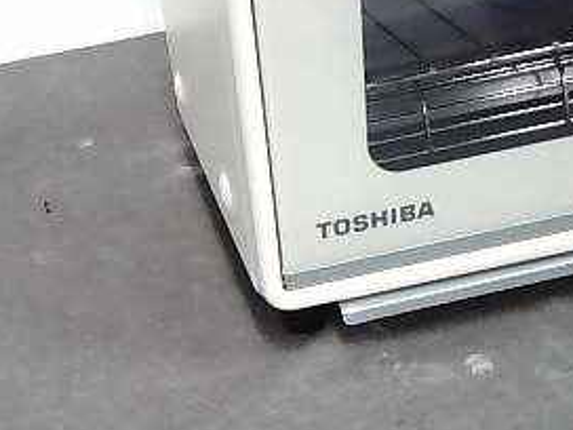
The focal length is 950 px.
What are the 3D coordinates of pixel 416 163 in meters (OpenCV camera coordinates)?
(0.043, -0.017, 0.328)

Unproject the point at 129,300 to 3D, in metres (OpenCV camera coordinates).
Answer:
(-0.067, 0.036, 0.405)

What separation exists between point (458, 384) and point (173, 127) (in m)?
0.291

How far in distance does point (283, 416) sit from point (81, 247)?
16.7 centimetres

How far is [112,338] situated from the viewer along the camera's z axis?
0.380 metres

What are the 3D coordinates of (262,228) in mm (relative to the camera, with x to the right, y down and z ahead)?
(-8, 5, 325)

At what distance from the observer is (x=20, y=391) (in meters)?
0.354

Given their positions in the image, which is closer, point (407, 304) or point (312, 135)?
point (312, 135)

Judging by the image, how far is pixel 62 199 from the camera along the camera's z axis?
0.502 m

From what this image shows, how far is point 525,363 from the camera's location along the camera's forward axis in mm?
342

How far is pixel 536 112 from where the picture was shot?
0.331 metres

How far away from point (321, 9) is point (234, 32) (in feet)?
0.087

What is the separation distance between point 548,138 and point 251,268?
4.29 inches

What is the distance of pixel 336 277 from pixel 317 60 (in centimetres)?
7.8

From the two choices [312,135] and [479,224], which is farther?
[479,224]

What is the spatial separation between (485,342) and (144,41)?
0.451 meters

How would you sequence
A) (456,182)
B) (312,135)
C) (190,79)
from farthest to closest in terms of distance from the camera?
(190,79)
(456,182)
(312,135)

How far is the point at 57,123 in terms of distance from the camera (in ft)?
1.971

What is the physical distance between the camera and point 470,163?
333 millimetres

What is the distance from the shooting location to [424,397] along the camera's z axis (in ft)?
1.082

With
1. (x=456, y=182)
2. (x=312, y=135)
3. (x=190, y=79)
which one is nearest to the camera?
(x=312, y=135)

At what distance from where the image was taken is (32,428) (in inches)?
13.10
